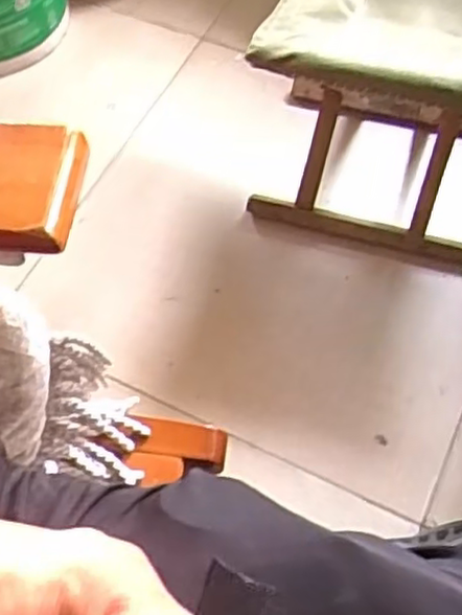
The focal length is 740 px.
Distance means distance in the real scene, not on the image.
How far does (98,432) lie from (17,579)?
0.984 ft

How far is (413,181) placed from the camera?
107.5cm

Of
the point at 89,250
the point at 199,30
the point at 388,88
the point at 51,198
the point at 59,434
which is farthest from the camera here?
the point at 199,30

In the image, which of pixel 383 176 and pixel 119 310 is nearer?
pixel 119 310

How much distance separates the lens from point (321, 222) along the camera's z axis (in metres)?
1.007

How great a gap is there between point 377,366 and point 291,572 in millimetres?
630

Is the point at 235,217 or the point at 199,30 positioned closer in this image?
the point at 235,217

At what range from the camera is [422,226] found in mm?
978

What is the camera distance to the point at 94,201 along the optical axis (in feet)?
3.410

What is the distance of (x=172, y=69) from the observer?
3.797 feet

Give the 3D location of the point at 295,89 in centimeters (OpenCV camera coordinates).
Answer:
(9.9, -33.6, 113.1)

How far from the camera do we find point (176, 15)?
125.4 cm

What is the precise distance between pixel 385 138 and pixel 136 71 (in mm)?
396

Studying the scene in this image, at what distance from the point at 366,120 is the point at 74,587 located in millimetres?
978

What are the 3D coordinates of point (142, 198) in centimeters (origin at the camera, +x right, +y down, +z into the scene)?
(-12.6, -15.6, 105.2)

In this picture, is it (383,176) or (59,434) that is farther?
(383,176)

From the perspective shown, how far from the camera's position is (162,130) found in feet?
3.898

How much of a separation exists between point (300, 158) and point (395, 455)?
48.2cm

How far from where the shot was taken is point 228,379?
3.038 ft

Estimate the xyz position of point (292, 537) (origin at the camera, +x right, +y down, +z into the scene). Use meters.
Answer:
(0.026, 0.098, 0.314)

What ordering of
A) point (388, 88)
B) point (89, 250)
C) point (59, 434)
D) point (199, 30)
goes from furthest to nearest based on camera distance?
point (199, 30) > point (89, 250) > point (388, 88) > point (59, 434)

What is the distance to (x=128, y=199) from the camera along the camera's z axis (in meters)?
1.046

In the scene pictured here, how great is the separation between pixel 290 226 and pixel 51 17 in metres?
0.560
